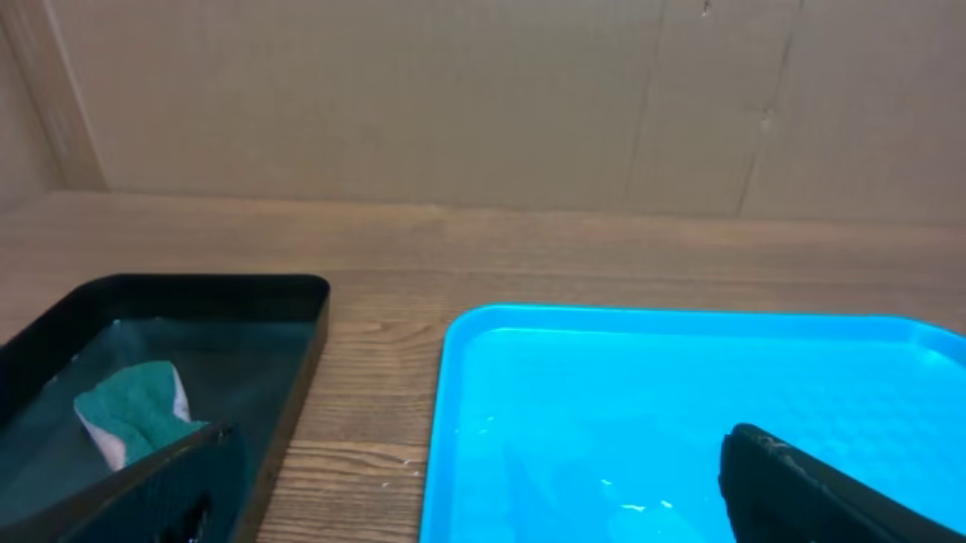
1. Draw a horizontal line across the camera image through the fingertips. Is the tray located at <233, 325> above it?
Yes
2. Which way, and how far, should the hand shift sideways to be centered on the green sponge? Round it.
20 cm to the left
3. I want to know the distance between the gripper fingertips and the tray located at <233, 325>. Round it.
36 cm
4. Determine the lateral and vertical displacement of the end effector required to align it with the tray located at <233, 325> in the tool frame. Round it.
20 cm to the left, 14 cm down
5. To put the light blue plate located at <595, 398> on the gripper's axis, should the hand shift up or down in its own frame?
Down
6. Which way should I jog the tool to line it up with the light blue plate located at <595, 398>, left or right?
Right
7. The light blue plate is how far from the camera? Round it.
33 cm
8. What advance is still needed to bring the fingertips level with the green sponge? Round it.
14 cm
